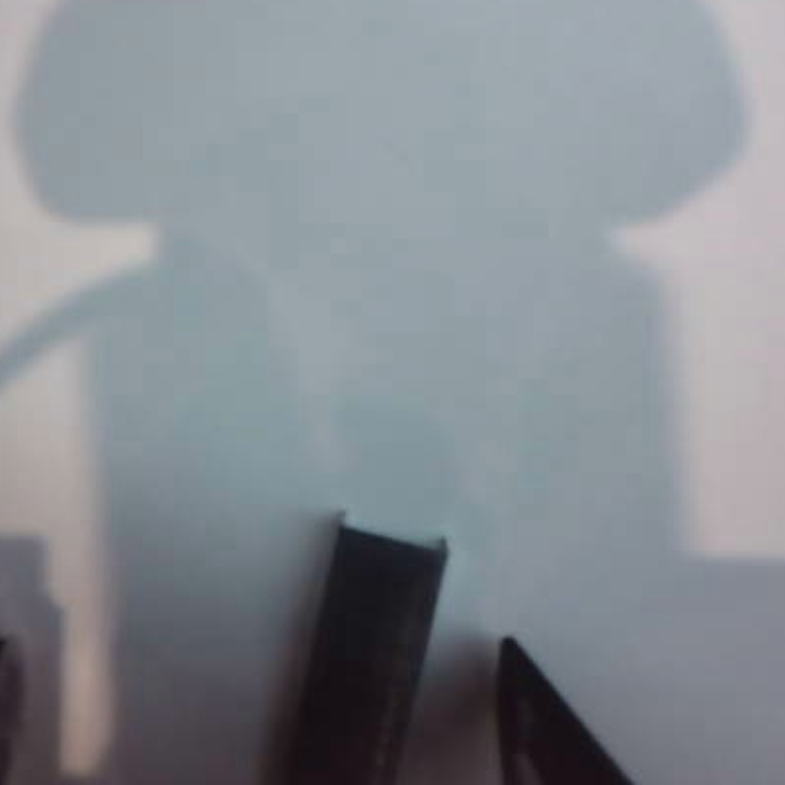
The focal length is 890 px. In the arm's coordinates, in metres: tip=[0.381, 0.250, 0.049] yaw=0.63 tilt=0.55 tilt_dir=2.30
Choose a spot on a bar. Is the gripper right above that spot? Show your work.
Bar: pixel (366, 653)
Where the gripper would land: (274, 620)
Offset right in the picture: about 0.012 m
Offset up in the picture: about -0.001 m
Picture right, in the arm's axes = (cos(yaw), sin(yaw)) = (cos(0.63), sin(0.63)) = (0.808, 0.589)
Picture up, in the arm's axes = (-sin(yaw), cos(yaw)) = (-0.589, 0.808)
Move = offset right * picture right + offset up * picture up = 0.012 * (0.808, 0.589) + (-0.001) * (-0.589, 0.808) = (0.010, 0.006) m
Goal = tip + move = (0.381, 0.250) + (0.010, 0.006) = (0.391, 0.256) m
Length of the move = sqrt(0.010^2 + 0.006^2) = 0.012 m
Lined up (within 0.02 m)? 0.012 < 0.02, so yes
